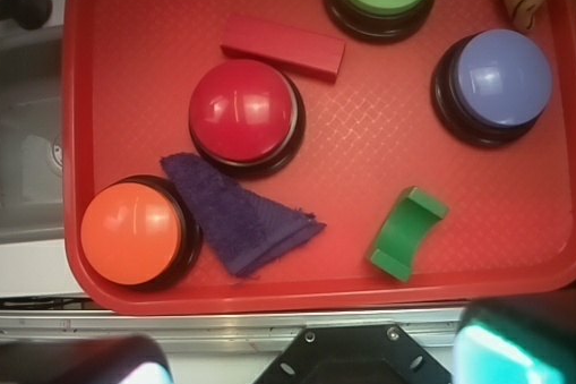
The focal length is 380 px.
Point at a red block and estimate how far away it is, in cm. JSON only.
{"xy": [282, 44], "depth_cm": 27.2}
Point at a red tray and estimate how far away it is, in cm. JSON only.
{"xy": [562, 175], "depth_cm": 29.0}
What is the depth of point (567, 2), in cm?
27.5
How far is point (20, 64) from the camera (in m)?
0.284
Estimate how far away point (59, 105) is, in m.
0.284
